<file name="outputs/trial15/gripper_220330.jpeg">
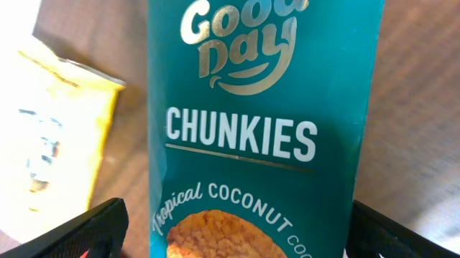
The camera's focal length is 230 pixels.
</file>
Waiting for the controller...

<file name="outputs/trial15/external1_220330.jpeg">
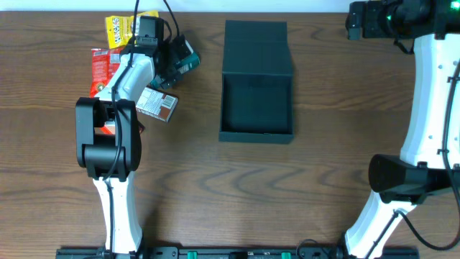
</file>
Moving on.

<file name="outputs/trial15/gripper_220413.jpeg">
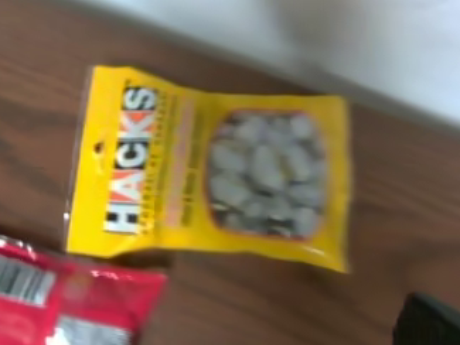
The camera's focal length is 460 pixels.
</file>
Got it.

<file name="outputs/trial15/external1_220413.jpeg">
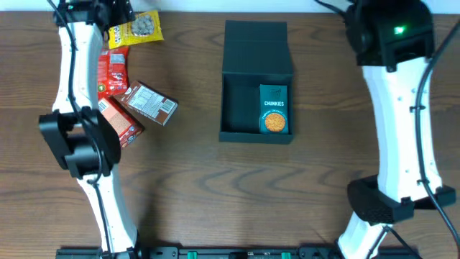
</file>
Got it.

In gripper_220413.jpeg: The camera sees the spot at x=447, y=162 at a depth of 33 cm.
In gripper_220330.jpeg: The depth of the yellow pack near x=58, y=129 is 15 cm.
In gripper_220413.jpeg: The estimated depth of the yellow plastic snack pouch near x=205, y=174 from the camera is 27 cm.
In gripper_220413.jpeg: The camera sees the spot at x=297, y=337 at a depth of 28 cm.
